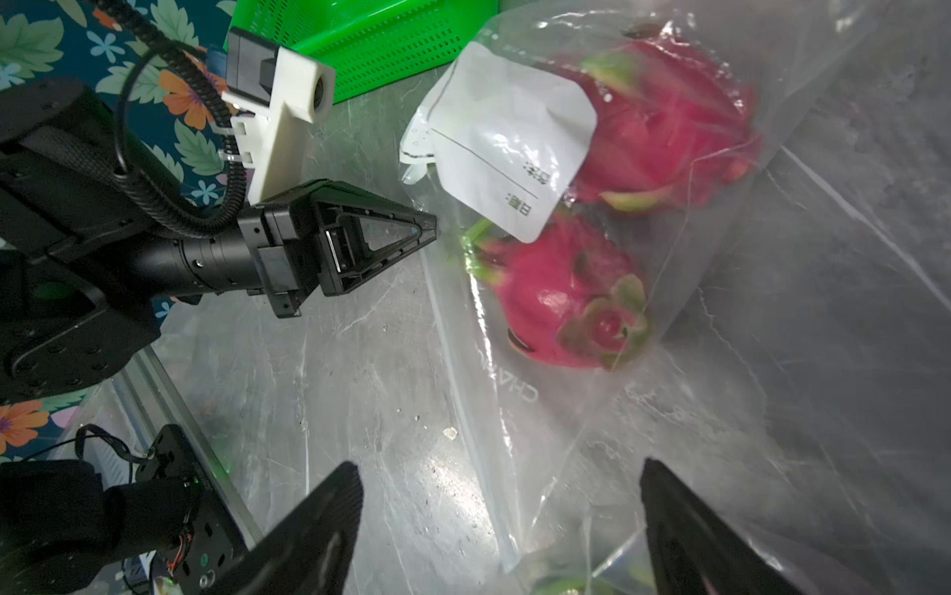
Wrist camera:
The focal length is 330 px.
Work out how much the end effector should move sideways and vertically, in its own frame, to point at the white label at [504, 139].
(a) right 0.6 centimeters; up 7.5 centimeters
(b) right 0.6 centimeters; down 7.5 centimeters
(a)
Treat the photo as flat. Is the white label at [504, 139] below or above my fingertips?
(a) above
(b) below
(a)
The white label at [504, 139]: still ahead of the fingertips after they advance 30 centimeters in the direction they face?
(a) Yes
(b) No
(b)
